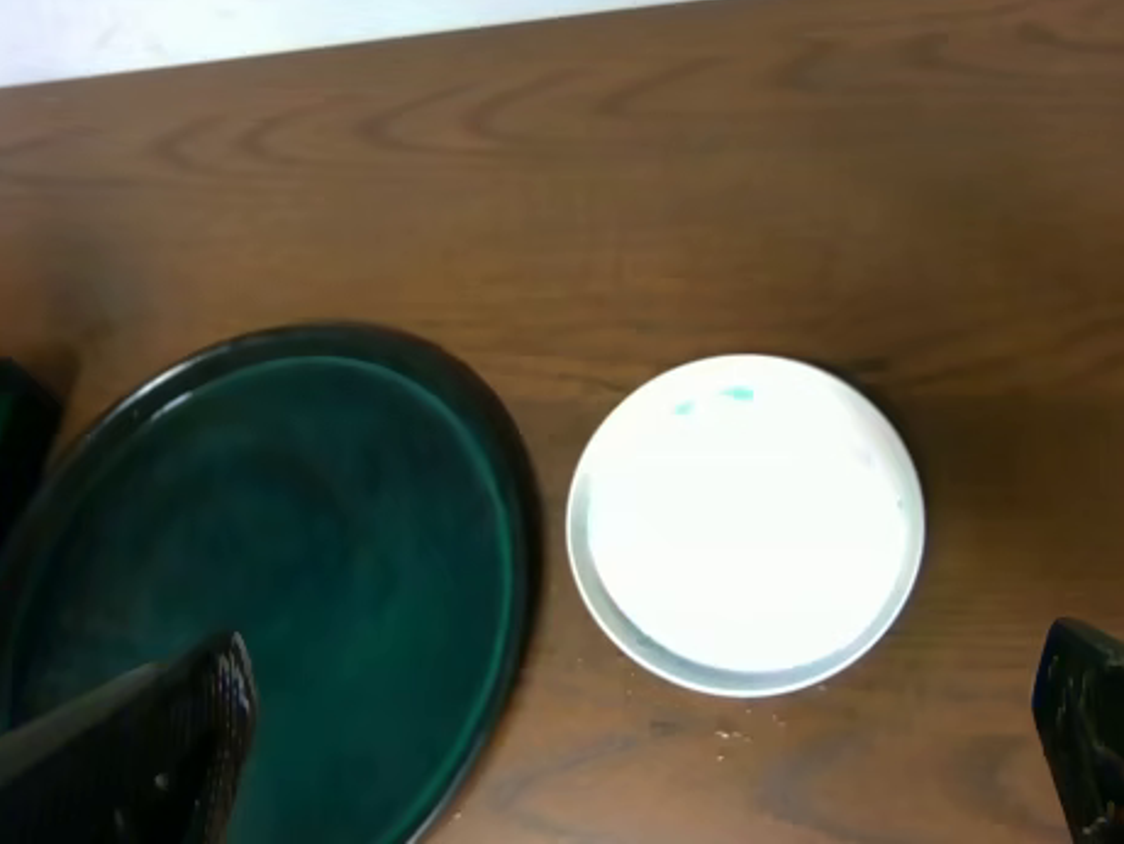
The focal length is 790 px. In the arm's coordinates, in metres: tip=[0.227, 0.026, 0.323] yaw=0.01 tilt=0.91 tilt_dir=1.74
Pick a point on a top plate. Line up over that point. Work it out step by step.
Top plate: pixel (747, 525)
Going straight down, the gripper lands at: (765, 771)
Offset right in the image ≈ -0.002 m
Offset up in the image ≈ 0.121 m
Image right, in the arm's axes = (cos(yaw), sin(yaw)) = (cos(0.01), sin(0.01)) = (1.000, 0.010)
Image up, in the arm's axes = (-sin(yaw), cos(yaw)) = (-0.010, 1.000)
Move = offset right × image right + offset up × image up = -0.002 × (1.000, 0.010) + 0.121 × (-0.010, 1.000) = (-0.003, 0.121) m
Target = tip + move = (0.227, 0.026) + (-0.003, 0.121) = (0.224, 0.147) m
Distance to move = √((-0.003)² + 0.121²) = 0.121 m
Lined up to begin with (within 0.02 m)? 0.121 ≥ 0.02, so no
